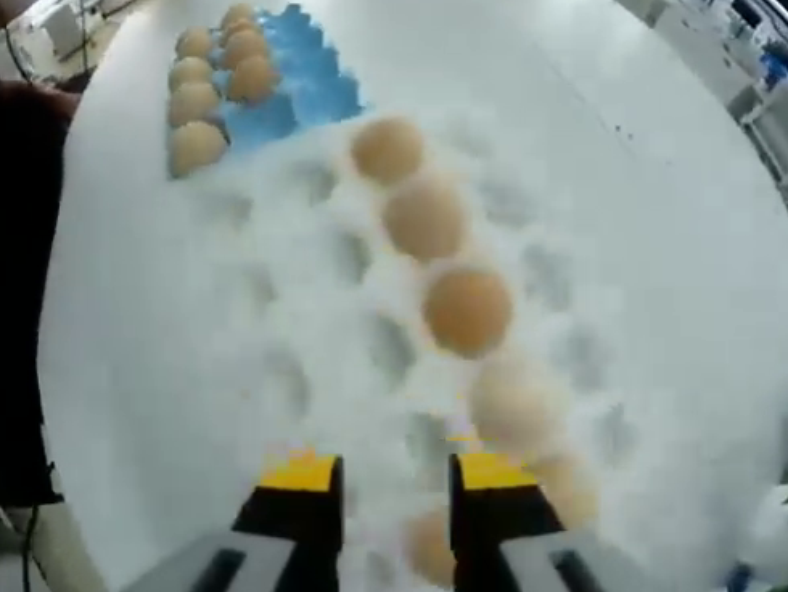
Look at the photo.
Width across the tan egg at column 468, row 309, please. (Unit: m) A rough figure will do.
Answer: 0.04 metres
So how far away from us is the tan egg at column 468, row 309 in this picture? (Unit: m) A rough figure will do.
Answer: 0.15 metres
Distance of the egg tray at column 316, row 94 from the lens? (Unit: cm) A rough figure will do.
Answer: 21 centimetres
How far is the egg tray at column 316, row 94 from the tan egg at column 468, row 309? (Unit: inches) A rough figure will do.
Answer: 7 inches
